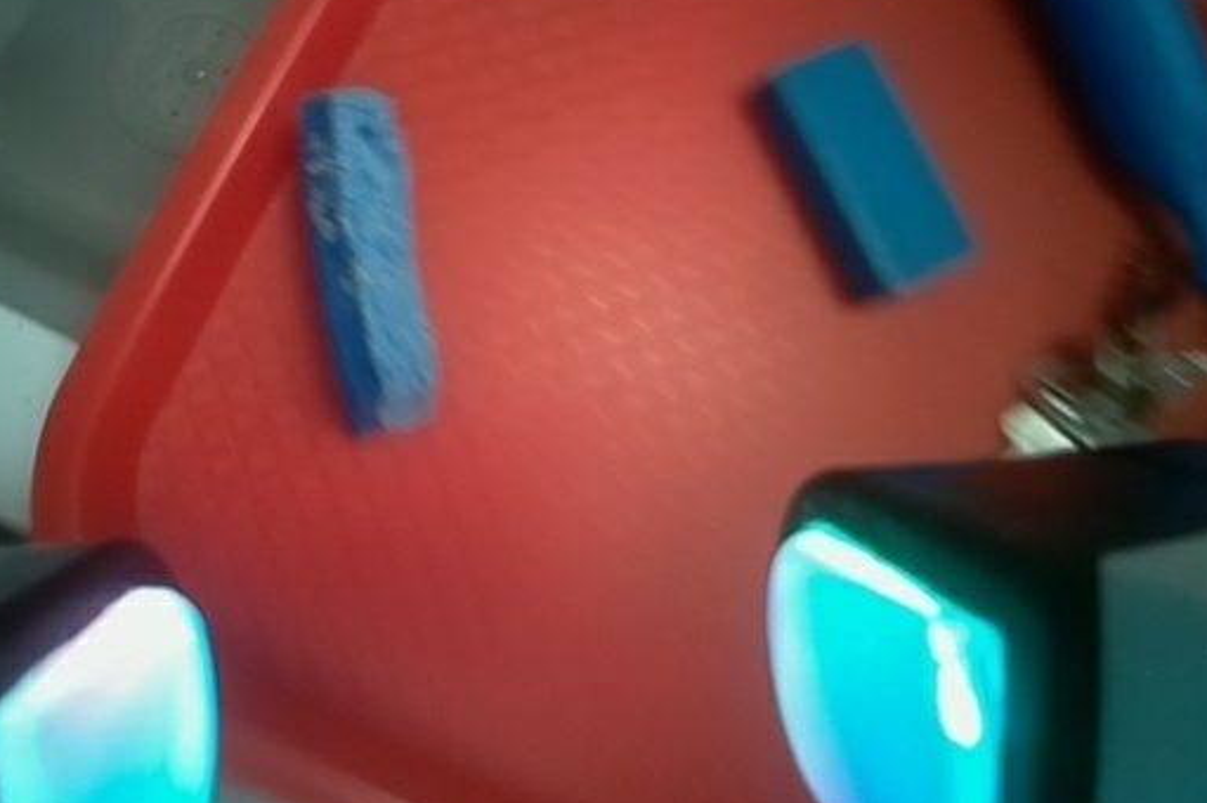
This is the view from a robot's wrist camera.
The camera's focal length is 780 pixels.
Do you know how wide the blue sponge seen at (355, 145) is?
The blue sponge seen at (355, 145) measures 0.8 inches across.
Do you know how wide the blue block seen at (849, 140) is?
The blue block seen at (849, 140) measures 1.2 inches across.
How long is the blue sponge seen at (355, 145) from one end to the other?
The estimated length of the blue sponge seen at (355, 145) is 2.9 inches.
How long is the blue block seen at (849, 140) from one end to the other?
The real-world length of the blue block seen at (849, 140) comes to approximately 2.4 inches.
